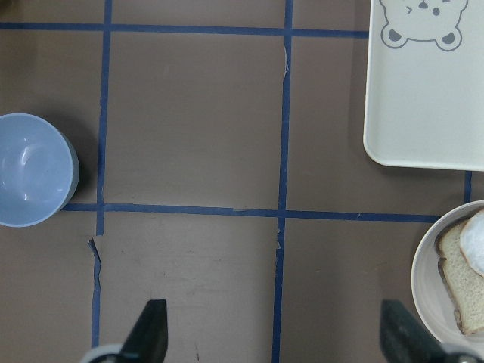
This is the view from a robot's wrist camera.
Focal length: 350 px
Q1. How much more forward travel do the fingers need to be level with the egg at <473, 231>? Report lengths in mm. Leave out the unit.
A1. 272

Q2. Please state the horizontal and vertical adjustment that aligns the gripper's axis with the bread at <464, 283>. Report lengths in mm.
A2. 267 right, 100 down

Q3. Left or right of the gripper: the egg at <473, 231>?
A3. right

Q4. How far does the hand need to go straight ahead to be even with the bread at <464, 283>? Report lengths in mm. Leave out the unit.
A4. 271

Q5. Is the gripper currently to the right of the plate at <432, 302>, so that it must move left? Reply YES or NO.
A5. NO

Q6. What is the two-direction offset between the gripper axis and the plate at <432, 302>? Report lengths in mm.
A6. 231 right, 127 down

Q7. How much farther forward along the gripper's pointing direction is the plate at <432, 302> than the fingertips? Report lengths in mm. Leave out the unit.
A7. 278

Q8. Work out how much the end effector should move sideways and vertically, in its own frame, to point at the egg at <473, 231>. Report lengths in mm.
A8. 273 right, 32 down

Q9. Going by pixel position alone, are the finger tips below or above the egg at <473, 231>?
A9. below

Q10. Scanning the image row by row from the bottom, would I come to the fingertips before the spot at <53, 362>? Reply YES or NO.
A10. NO

